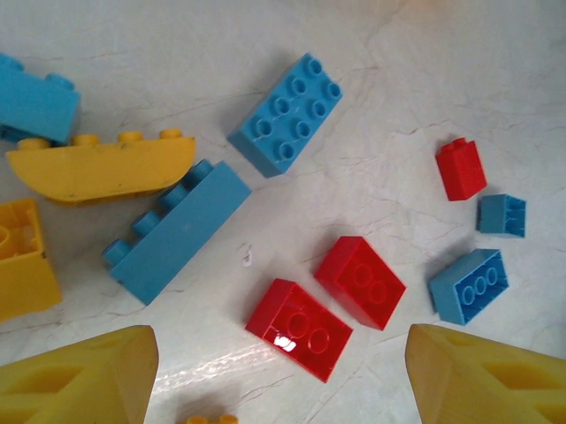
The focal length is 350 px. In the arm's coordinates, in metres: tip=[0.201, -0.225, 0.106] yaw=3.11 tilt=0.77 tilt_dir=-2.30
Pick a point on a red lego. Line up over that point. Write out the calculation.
Red lego: at (298, 329)
Going straight down, the gripper lands at: (183, 303)
Error right in the picture: about 0.052 m
Error up in the picture: about -0.014 m
Picture right, in the arm's axes = (cos(yaw), sin(yaw)) = (cos(3.11), sin(3.11)) = (-1.000, 0.032)
Picture up, in the arm's axes = (-sin(yaw), cos(yaw)) = (-0.032, -1.000)
Move = error right * picture right + error up * picture up = 0.052 * (-1.000, 0.032) + (-0.014) * (-0.032, -1.000) = (-0.052, 0.016) m
Goal = tip + move = (0.201, -0.225) + (-0.052, 0.016) = (0.149, -0.209) m
Length of the move = sqrt((-0.052)^2 + 0.016^2) = 0.054 m
Lined up before moving (within 0.02 m)? 0.054 >= 0.02, so no
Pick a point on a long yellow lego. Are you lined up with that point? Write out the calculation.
Long yellow lego: at (102, 162)
Going straight down, the gripper lands at: (183, 303)
Error right in the picture: about -0.041 m
Error up in the picture: about 0.057 m
Picture right, in the arm's axes = (cos(yaw), sin(yaw)) = (cos(3.11), sin(3.11)) = (-1.000, 0.032)
Picture up, in the arm's axes = (-sin(yaw), cos(yaw)) = (-0.032, -1.000)
Move = error right * picture right + error up * picture up = -0.041 * (-1.000, 0.032) + 0.057 * (-0.032, -1.000) = (0.039, -0.058) m
Goal = tip + move = (0.201, -0.225) + (0.039, -0.058) = (0.240, -0.283) m
Length of the move = sqrt(0.039^2 + (-0.058)^2) = 0.070 m
Lined up (within 0.02 m)? 0.070 >= 0.02, so no
